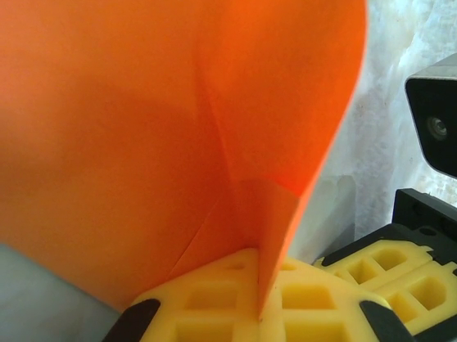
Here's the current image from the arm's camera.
To point the jaws dead-on at the orange paper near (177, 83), how much should they move horizontally and vertically in the gripper's frame (m)? Roughly is fine. Format: JSON Positive means right and up. Answer: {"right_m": -0.02, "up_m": 0.05}
